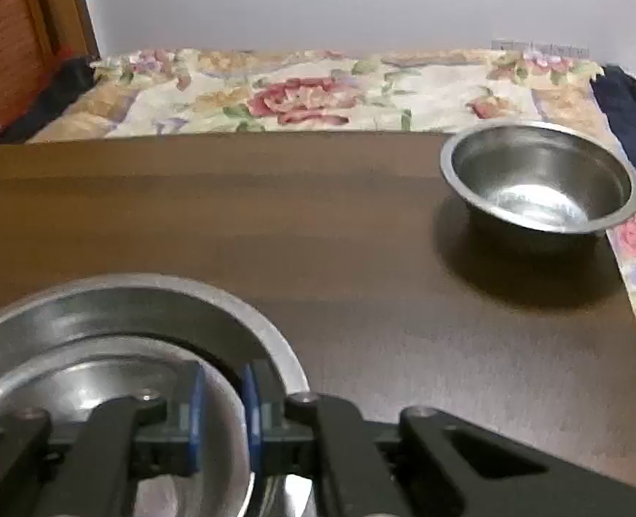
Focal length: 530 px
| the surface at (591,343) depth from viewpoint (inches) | 10.0 |
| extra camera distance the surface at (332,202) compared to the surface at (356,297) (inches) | 2.9 |
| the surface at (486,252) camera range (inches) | 12.5 |
